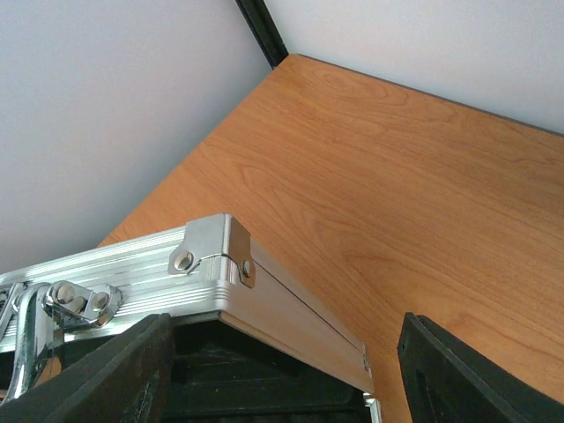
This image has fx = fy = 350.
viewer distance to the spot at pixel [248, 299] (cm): 10.7
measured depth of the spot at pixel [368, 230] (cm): 34.3
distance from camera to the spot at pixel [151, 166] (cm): 56.1
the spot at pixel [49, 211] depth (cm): 49.6
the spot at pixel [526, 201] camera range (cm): 29.6
